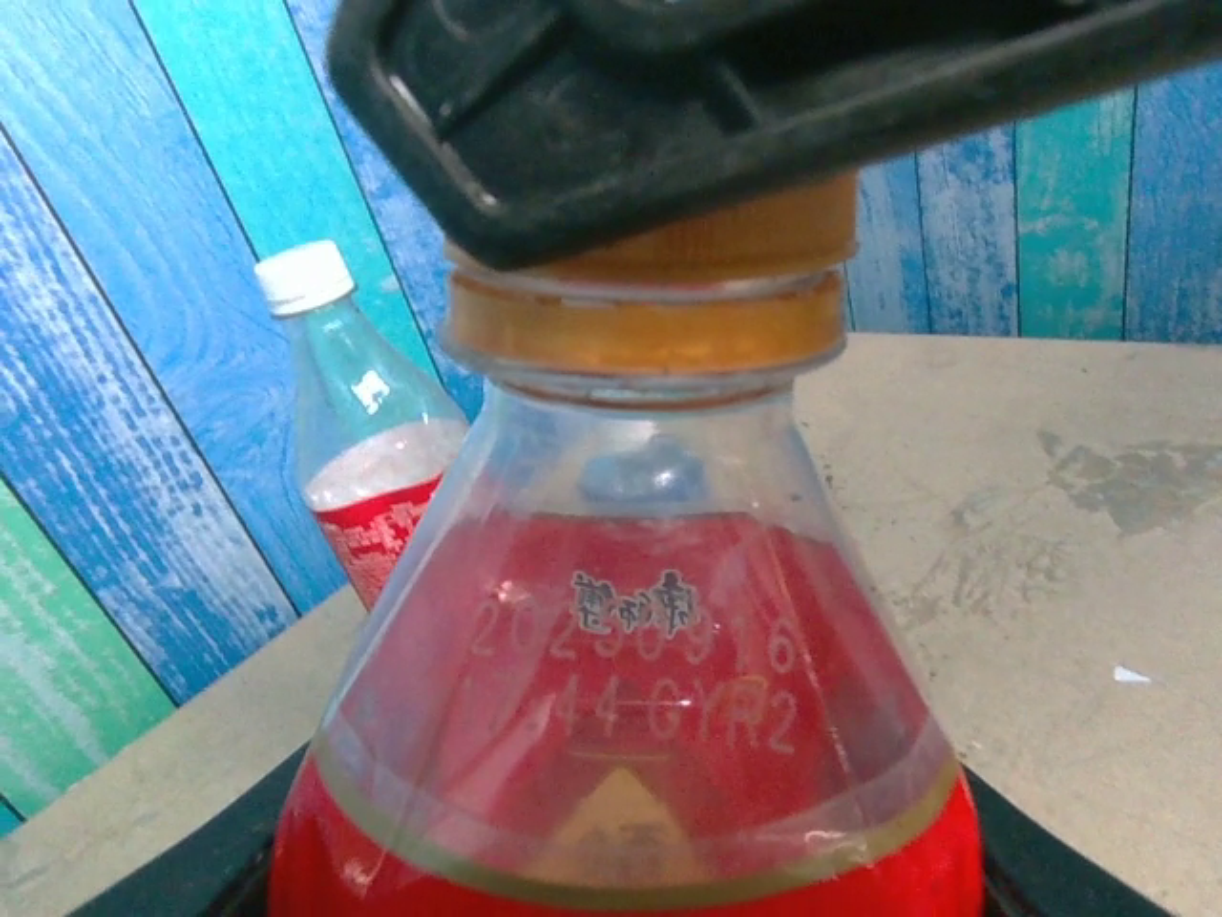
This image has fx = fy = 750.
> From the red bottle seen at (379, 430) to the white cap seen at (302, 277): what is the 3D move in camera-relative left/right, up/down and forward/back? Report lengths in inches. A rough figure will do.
left 1 inch, then up 2 inches, then back 1 inch
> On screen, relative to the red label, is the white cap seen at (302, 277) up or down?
up
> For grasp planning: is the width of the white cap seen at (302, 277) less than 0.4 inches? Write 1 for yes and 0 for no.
0
